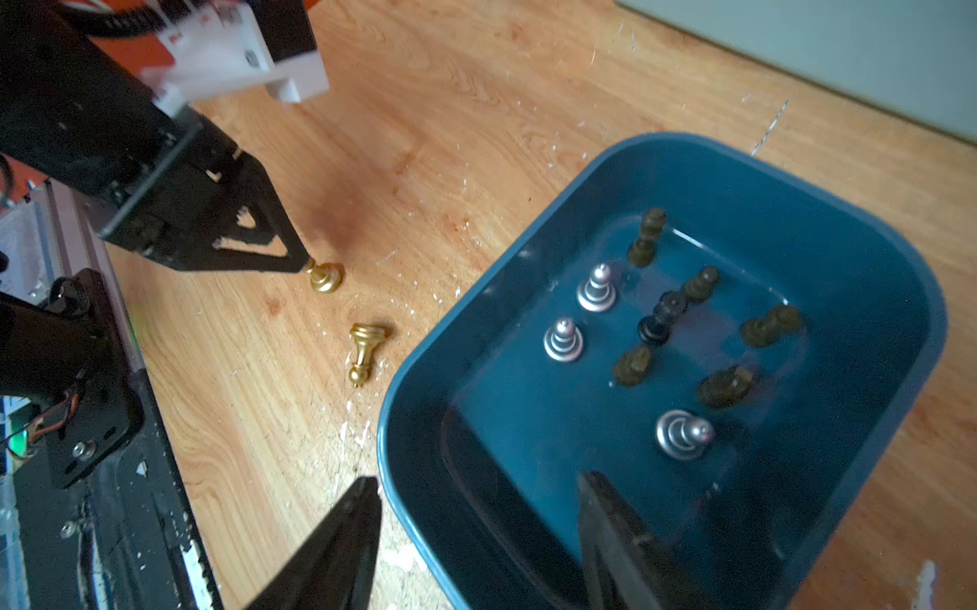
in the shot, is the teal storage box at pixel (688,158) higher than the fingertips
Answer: yes
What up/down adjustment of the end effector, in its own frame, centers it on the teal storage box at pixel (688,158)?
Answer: up by 6.6 cm
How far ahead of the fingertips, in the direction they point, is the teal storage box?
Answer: 15.4 cm
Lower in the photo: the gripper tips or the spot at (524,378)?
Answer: the gripper tips
